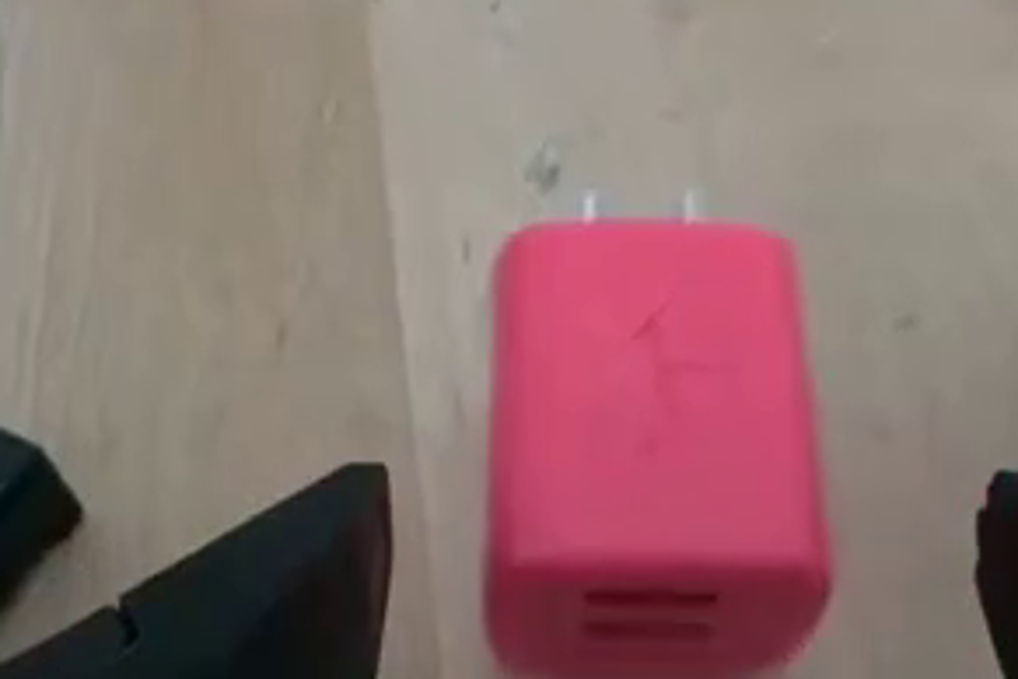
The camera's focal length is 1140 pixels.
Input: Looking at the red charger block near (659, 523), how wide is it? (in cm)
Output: approx. 3.0 centimetres
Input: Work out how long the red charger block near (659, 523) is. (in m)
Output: approx. 0.046 metres
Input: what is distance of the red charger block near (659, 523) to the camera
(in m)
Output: approx. 0.098 metres
